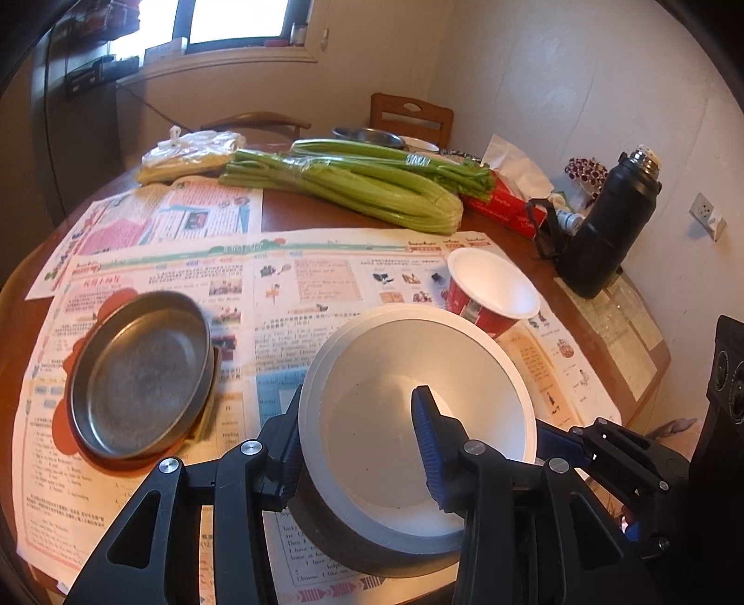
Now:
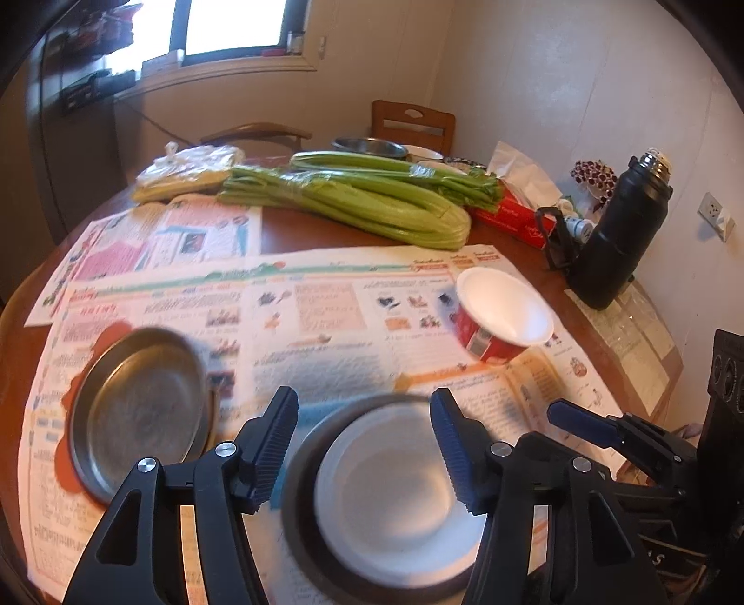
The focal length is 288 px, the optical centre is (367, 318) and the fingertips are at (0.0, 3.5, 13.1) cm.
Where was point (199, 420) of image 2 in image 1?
[201, 376]
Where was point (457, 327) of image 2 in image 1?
[448, 302]
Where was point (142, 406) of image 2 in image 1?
[144, 366]
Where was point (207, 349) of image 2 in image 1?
[209, 315]
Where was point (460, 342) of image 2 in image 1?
[451, 315]
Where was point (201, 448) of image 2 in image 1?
[201, 404]
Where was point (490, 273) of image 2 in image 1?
[481, 254]
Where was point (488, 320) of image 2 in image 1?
[478, 294]
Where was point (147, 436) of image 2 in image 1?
[148, 393]
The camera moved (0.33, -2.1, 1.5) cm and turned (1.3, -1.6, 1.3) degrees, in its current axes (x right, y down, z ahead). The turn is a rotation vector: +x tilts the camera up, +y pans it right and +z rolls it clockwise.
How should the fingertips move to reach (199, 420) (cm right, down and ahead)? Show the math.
In image 1: (201, 376)
Lens distortion: too large to triangulate
Estimated depth: about 13.6 cm
Right of the camera: about -9.5 cm
Down from the camera: about 5.7 cm
Offset = (right, down, depth) - fingertips = (-9.5, 5.7, 13.6) - (0.0, 3.5, 13.1) = (-9.5, 2.2, 0.5) cm
Is that point where the fingertips would close? no
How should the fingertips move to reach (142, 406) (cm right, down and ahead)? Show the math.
In image 1: (144, 366)
Lens distortion: too large to triangulate
Estimated depth: about 15.8 cm
Right of the camera: about -16.8 cm
Down from the camera: about 6.6 cm
Offset = (right, down, depth) - fingertips = (-16.8, 6.6, 15.8) - (0.0, 3.5, 13.1) = (-16.8, 3.1, 2.7) cm
Is that point where the fingertips would close? no
